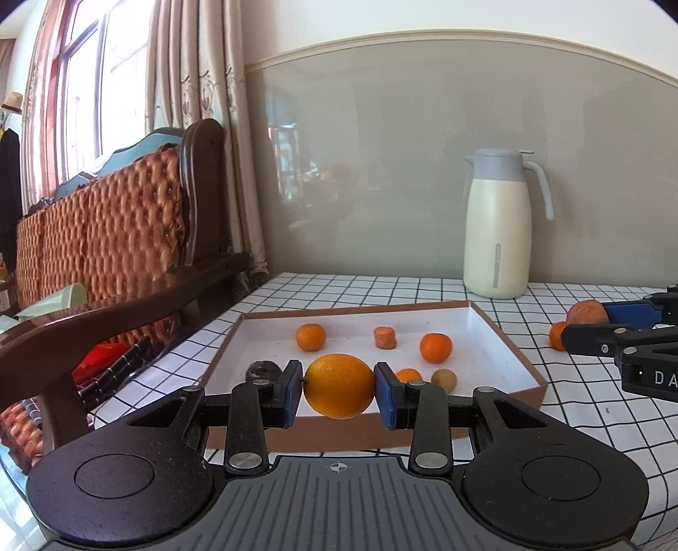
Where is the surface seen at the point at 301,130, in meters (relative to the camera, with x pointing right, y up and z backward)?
(-0.089, 0.382, -0.675)

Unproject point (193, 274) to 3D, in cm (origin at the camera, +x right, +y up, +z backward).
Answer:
(-28.3, 3.7, -56.8)

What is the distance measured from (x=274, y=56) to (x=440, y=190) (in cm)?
52.8

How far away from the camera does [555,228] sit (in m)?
0.569

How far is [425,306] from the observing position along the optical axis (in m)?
0.433

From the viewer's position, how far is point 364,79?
0.589m

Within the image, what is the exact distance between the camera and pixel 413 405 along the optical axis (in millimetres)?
98

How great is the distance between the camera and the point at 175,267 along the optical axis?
0.629 meters

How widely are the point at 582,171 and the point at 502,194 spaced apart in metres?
0.272

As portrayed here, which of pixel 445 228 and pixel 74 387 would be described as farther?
pixel 445 228

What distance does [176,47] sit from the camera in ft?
1.912

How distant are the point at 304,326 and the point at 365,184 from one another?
1.325ft

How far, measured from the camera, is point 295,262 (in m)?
0.797

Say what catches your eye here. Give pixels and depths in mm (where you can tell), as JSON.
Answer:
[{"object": "small yellowish fruit", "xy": [444, 379]}, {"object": "shallow white tray", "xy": [487, 331], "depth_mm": 372}, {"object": "cream thermos jug", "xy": [498, 229], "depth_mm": 492}]

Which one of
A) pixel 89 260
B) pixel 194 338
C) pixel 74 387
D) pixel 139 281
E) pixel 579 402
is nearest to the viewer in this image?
pixel 579 402

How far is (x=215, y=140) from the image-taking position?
2.117 feet

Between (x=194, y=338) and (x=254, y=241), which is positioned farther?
(x=254, y=241)

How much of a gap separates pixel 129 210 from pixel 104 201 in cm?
17.0
